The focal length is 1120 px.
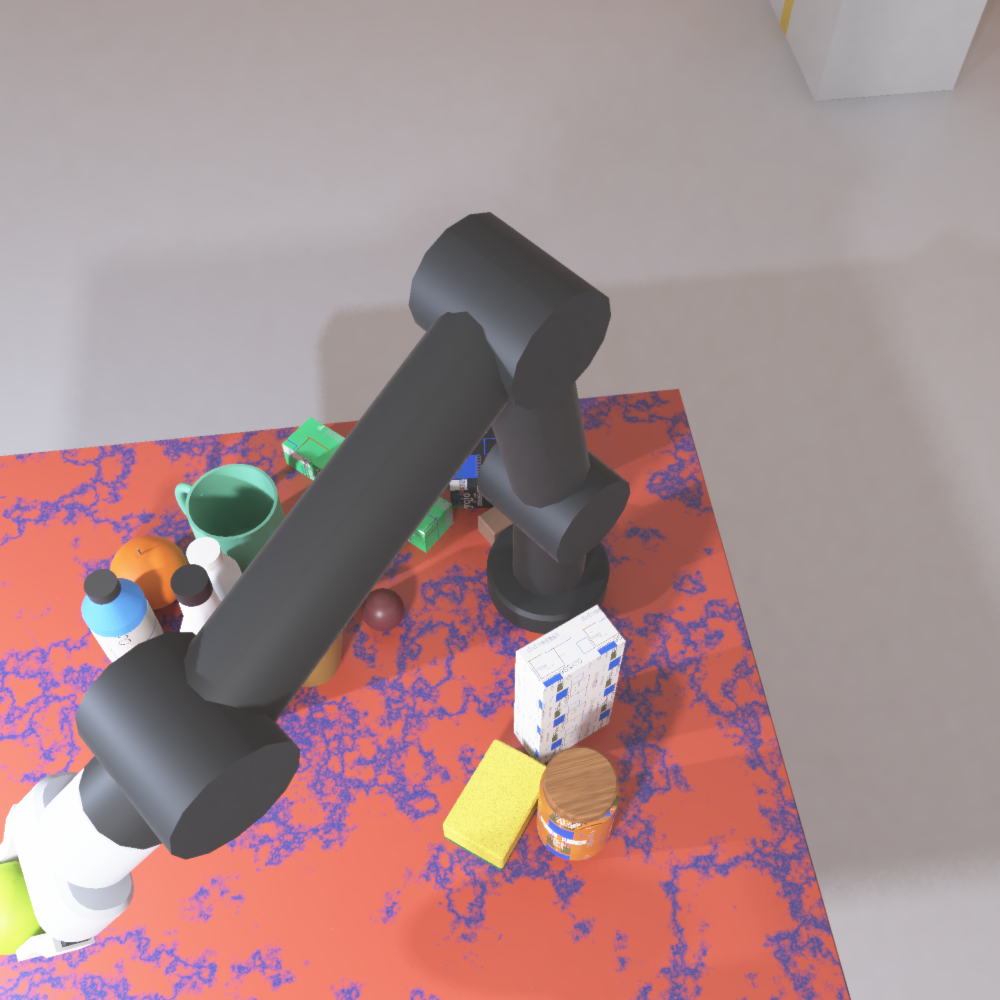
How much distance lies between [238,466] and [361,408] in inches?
42.52

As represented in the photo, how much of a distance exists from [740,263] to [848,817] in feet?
3.939

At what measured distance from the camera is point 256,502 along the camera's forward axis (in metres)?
1.148

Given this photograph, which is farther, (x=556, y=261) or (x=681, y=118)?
(x=681, y=118)

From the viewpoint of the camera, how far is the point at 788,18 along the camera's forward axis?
281.1 centimetres

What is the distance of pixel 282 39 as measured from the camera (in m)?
2.844

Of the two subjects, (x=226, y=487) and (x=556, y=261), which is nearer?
(x=556, y=261)

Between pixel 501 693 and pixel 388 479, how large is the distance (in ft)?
1.433

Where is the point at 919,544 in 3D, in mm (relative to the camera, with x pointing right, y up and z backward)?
(747, -79, -1992)

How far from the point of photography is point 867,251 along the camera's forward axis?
2.411 metres

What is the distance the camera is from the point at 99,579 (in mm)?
1010

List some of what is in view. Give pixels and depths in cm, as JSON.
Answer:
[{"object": "box", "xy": [566, 684], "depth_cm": 92.2}, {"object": "block", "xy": [492, 524], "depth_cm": 115.9}]

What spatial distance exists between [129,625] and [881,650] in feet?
4.269

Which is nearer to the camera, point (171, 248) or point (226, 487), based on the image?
point (226, 487)

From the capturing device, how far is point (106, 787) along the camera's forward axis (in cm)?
68.3

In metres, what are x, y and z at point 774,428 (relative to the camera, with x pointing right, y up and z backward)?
(0.525, 0.137, -2.139)

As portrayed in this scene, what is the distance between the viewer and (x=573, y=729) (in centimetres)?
101.9

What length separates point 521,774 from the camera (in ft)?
3.288
